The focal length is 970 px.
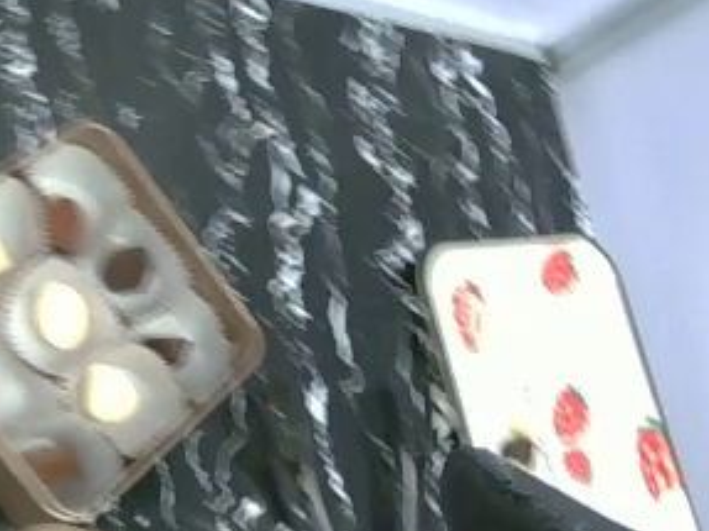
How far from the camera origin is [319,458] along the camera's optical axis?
2.238 ft

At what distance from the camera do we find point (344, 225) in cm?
77.6

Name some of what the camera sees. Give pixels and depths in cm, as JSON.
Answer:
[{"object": "chocolate", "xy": [60, 314], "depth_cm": 56.0}]

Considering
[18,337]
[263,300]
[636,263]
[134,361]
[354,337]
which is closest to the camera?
[18,337]

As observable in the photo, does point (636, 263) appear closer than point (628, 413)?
No

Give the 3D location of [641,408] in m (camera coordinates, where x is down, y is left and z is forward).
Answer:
(0.135, -0.263, 0.941)

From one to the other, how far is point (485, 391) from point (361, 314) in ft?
0.433

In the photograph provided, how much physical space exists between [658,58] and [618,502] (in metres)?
0.438

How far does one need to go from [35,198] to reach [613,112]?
2.181 feet

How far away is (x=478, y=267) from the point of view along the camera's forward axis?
85.5 cm

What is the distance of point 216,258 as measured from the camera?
68.1 cm

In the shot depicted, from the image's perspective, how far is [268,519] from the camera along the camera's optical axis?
0.636 meters

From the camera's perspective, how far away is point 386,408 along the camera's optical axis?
0.739 metres

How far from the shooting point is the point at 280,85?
78.3 centimetres

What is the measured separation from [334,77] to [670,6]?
371 millimetres

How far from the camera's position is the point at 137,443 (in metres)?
0.559

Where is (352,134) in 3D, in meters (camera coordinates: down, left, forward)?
(-0.107, 0.004, 0.818)

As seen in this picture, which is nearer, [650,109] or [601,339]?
[601,339]
